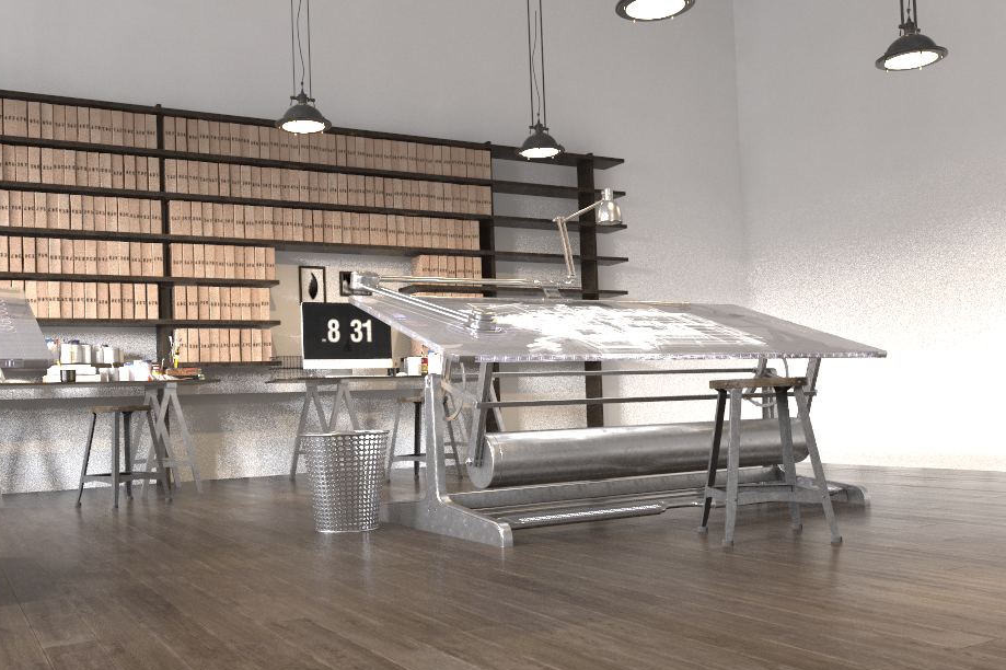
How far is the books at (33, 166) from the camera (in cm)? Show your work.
Edges: (33, 146), (34, 182)
Physical size ≈ 21.9 cm
Apparent size = √((34 - 33)² + (182 - 146)²) = 36 px
Focal length ≈ 970 px
Depth = focal length × physical size / apparent size = 970 × 21.9 / 36 = 590.1 cm
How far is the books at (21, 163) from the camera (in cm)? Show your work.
Edges: (21, 145), (22, 181)
Physical size ≈ 22.1 cm
Apparent size = √((22 - 21)² + (181 - 145)²) = 36 px
Depth = focal length × physical size / apparent size = 970 × 22.1 / 36 = 595.5 cm
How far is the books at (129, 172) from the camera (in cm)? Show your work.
Edges: (129, 155), (130, 189)
Physical size ≈ 22.2 cm
Apparent size = √((130 - 129)² + (189 - 155)²) = 34 px
Depth = focal length × physical size / apparent size = 970 × 22.2 / 34 = 633.4 cm
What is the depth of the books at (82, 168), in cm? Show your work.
Edges: (81, 151), (82, 186)
Physical size ≈ 22.1 cm
Apparent size = √((82 - 81)² + (186 - 151)²) = 35 px
Depth = focal length × physical size / apparent size = 970 × 22.1 / 35 = 612.5 cm
